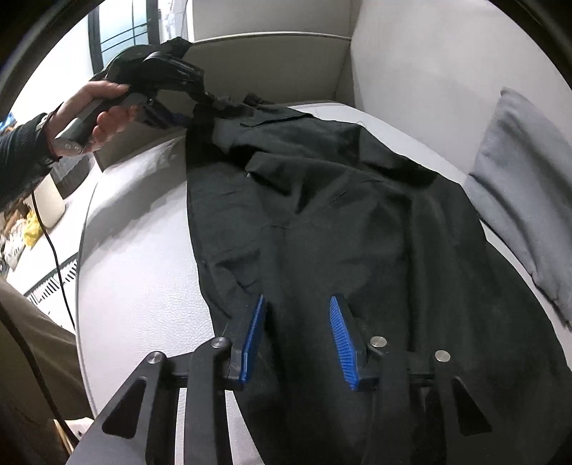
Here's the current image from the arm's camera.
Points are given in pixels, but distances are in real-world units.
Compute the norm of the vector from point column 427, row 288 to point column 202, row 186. 9.2 inches
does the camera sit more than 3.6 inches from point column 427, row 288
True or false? true
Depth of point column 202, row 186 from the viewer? 8.8 inches
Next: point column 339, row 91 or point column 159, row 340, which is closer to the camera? point column 159, row 340
